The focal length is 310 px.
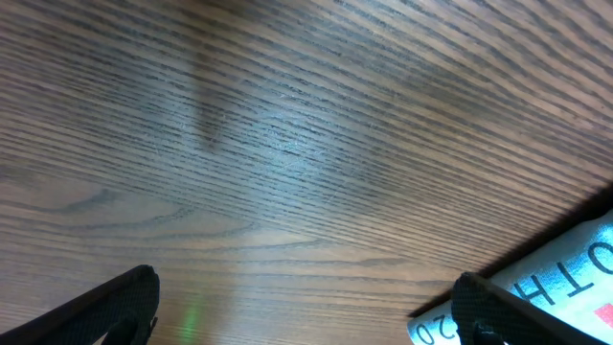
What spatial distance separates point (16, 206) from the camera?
0.435 feet

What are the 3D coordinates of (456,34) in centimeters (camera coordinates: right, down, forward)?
(4.3, -4.0, 8.9)

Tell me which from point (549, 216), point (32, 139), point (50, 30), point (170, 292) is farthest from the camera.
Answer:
point (170, 292)

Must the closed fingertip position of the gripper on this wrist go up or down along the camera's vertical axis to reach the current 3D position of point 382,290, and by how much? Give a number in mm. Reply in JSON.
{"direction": "down", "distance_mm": 36}

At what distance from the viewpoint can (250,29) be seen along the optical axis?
0.087 metres

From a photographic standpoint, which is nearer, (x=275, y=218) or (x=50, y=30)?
(x=50, y=30)

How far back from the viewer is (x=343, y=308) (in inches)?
7.76

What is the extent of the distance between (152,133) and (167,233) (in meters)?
0.057

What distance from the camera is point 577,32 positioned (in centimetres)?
8.9

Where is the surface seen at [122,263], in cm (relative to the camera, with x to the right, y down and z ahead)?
(-9.7, 4.7, 16.1)

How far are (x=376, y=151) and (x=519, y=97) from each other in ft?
0.163

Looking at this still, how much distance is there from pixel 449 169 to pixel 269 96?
7.5 centimetres

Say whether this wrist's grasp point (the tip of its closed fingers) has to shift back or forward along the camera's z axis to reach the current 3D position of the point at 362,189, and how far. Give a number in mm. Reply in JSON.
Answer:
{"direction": "forward", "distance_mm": 33}

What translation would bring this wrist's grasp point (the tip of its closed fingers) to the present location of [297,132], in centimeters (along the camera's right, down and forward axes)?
(-0.3, -4.8, 1.5)

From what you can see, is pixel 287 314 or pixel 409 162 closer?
pixel 409 162

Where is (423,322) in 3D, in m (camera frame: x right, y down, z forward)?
(0.076, 0.097, 0.201)

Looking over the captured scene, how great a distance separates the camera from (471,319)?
0.085m

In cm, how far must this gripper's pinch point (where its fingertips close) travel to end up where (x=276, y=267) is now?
7.5

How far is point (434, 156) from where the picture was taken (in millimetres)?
118

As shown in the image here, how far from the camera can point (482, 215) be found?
140mm

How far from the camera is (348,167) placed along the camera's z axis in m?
0.121

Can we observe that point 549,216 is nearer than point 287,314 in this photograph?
Yes

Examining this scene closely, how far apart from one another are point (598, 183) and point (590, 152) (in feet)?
0.068

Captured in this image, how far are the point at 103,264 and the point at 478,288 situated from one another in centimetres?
17.3

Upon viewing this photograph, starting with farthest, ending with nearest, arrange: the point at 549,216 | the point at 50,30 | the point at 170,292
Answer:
the point at 170,292 → the point at 549,216 → the point at 50,30

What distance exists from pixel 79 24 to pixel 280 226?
101mm

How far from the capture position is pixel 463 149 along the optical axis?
11.6cm
